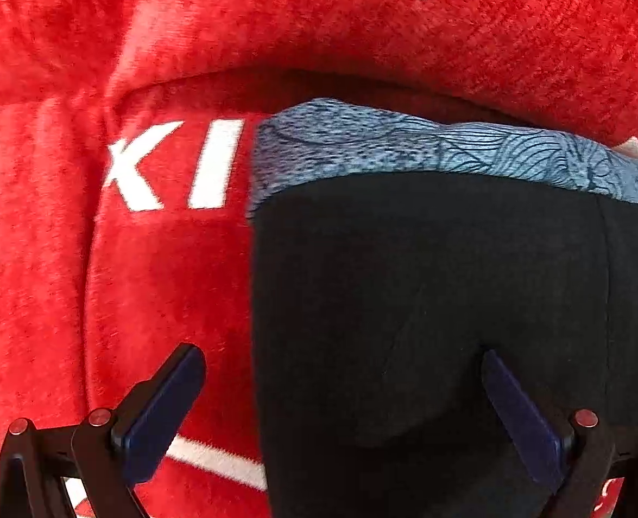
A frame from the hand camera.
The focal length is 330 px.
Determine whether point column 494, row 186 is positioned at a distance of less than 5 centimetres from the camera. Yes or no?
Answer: no
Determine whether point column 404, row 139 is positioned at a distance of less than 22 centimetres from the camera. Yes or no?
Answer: yes
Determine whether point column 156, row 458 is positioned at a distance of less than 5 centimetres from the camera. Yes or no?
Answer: no
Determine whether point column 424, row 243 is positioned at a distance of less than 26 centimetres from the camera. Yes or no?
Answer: yes
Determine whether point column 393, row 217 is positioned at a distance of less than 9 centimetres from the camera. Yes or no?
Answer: no
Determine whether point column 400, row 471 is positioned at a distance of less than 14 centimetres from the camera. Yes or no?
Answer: yes
